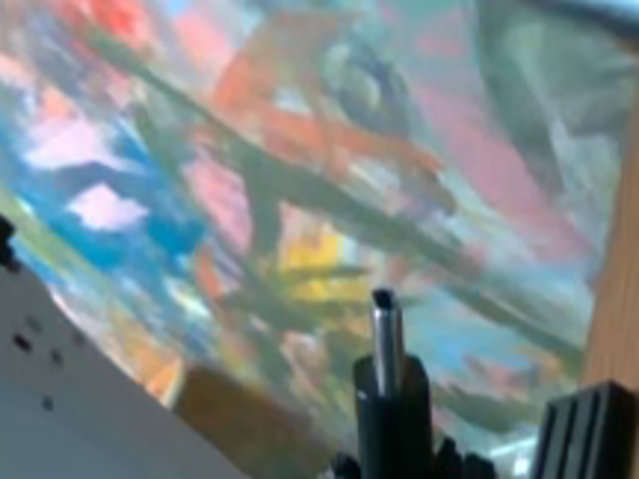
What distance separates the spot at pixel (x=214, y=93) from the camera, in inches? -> 42.9 inches.
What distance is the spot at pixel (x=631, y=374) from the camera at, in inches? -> 22.9 inches.
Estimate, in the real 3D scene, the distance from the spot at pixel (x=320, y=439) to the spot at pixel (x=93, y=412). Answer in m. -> 1.462 meters.
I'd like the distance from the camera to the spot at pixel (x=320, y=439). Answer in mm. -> 1823 millimeters.
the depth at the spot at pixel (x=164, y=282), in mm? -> 1526 millimeters.
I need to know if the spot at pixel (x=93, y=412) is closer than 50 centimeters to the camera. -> Yes.
